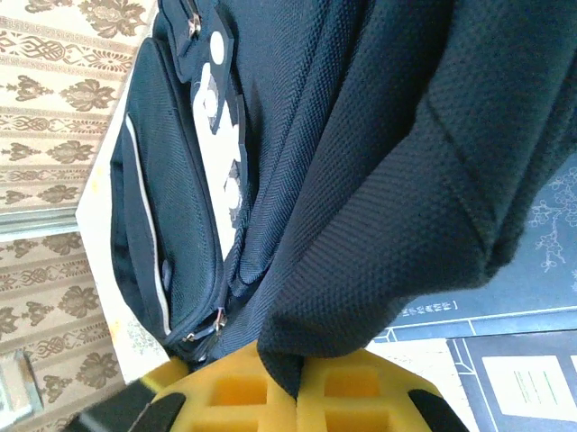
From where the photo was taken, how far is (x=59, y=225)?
738mm

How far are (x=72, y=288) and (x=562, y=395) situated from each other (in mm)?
799

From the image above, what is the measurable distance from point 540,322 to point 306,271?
15.5 centimetres

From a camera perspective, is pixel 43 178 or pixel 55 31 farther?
pixel 43 178

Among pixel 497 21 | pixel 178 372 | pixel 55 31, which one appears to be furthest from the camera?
pixel 55 31

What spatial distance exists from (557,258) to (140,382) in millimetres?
244

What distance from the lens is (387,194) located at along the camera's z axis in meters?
0.06

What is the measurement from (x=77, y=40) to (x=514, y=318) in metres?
0.52

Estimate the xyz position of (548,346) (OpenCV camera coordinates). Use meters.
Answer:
(0.120, 0.061, 0.163)

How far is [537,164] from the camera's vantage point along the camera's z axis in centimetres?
6.3

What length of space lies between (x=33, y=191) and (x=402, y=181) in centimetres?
77.7

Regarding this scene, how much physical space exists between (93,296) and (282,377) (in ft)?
2.61

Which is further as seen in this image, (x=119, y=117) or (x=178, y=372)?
(x=119, y=117)

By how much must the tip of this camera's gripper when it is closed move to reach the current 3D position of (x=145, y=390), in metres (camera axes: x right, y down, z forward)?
(-0.094, 0.076, 0.129)

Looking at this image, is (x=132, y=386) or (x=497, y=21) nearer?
(x=497, y=21)

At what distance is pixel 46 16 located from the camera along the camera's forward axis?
386mm

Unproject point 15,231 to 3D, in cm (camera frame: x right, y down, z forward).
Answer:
(-54.2, 3.2, 68.4)

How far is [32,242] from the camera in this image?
70.8 centimetres

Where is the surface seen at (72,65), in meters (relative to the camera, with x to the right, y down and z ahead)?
(-0.284, -0.196, 0.452)

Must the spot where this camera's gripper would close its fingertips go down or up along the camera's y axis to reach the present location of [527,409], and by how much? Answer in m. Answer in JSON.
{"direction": "down", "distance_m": 0.061}

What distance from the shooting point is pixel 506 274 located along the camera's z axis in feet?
0.56

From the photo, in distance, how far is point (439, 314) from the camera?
0.647 ft

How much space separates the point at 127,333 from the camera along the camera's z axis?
0.58m

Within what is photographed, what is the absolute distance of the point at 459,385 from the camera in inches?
7.97

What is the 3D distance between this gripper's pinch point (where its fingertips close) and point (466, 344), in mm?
139

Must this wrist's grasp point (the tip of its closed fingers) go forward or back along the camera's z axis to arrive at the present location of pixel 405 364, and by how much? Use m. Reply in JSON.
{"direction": "forward", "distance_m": 0.131}

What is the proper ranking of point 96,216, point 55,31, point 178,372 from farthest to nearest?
1. point 96,216
2. point 55,31
3. point 178,372
